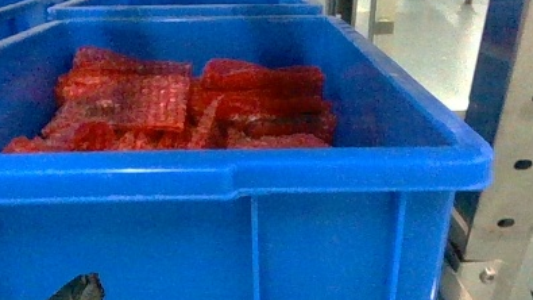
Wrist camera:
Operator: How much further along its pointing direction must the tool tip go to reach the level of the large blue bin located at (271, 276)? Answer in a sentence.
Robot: The remaining forward travel before the fingers are even with the large blue bin located at (271, 276) is 124 mm.
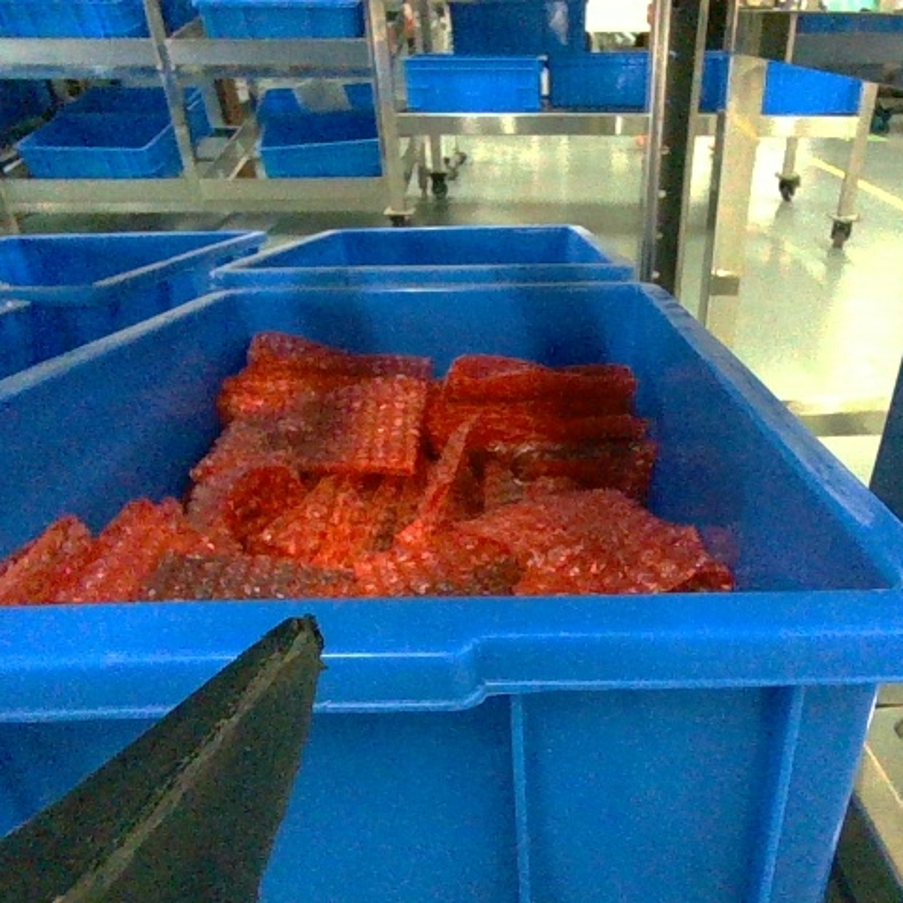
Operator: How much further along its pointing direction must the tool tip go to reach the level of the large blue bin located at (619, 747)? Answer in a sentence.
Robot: The remaining forward travel before the fingers are even with the large blue bin located at (619, 747) is 52 mm.
